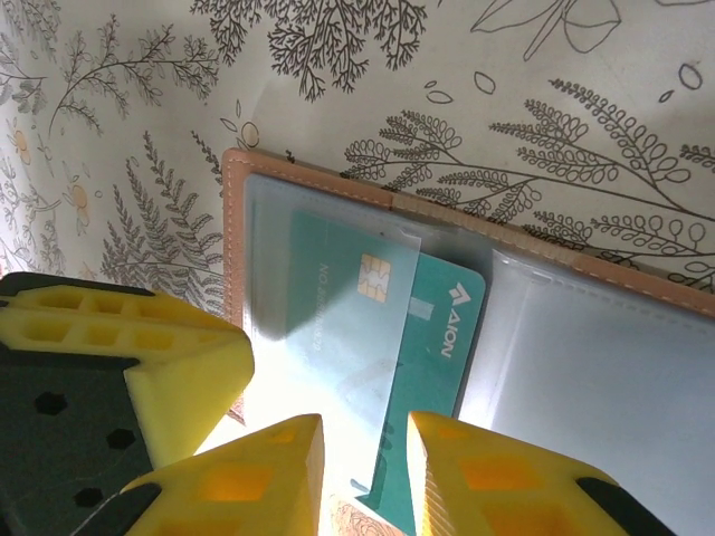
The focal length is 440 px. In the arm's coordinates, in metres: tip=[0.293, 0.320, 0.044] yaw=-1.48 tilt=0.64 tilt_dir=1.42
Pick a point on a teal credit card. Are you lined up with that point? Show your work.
Teal credit card: pixel (448, 290)
Going straight down, the gripper lands at: (418, 384)
Error right in the image: about 0.006 m
Error up in the image: about 0.027 m
Image right, in the arm's axes = (cos(yaw), sin(yaw)) = (cos(-1.48), sin(-1.48)) = (0.091, -0.996)
Image up, in the arm's axes = (-sin(yaw), cos(yaw)) = (0.996, 0.091)
Move = error right * image right + error up * image up = 0.006 * (0.091, -0.996) + 0.027 * (0.996, 0.091) = (0.027, -0.004) m
Target = tip + move = (0.293, 0.320) + (0.027, -0.004) = (0.320, 0.316) m
Distance to move = sqrt(0.027^2 + (-0.004)^2) = 0.027 m
Lined up (within 0.02 m)? 0.027 >= 0.02, so no
